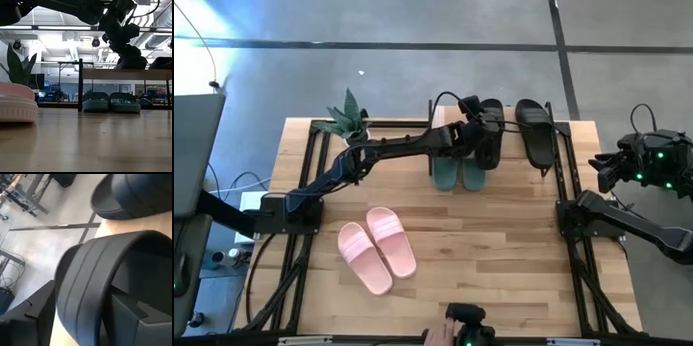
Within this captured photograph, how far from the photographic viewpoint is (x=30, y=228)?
3050mm

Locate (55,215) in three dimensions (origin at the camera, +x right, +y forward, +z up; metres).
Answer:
(-0.518, 2.581, 0.748)

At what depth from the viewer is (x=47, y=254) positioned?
2.160 meters

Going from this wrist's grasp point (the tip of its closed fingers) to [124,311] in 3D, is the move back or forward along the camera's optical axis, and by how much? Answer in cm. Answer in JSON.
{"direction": "back", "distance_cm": 3.8}

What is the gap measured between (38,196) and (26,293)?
6.702 feet

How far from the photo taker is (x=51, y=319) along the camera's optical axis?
0.281 feet

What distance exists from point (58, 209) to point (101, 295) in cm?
273.2

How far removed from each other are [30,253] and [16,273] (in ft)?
1.385

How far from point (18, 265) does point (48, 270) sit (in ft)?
2.999

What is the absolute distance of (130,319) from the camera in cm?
6.8

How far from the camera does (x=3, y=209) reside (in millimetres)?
3693

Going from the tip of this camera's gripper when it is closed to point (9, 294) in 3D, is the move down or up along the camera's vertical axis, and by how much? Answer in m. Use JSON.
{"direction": "down", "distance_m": 0.479}

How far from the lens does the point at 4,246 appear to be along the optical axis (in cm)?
343.4

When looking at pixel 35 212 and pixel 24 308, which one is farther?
pixel 35 212

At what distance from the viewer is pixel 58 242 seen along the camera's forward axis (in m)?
2.094

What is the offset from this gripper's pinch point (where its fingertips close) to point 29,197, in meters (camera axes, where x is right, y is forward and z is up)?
(-1.016, 2.570, 1.153)

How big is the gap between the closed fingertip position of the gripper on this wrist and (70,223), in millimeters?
2134

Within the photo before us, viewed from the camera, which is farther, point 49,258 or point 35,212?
point 35,212

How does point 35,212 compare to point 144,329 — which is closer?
point 144,329

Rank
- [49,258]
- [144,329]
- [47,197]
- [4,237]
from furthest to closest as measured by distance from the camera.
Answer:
[4,237]
[47,197]
[49,258]
[144,329]

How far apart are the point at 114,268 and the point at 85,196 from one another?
2352 mm

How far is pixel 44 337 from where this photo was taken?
2.65 inches

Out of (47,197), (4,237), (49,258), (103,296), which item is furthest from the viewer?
(4,237)

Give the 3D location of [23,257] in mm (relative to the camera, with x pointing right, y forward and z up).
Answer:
(-1089, 2586, 46)

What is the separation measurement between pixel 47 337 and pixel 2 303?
2363 mm

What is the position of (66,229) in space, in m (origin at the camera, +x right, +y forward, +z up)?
(-0.273, 2.131, 0.419)

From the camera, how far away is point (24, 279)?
7.288ft
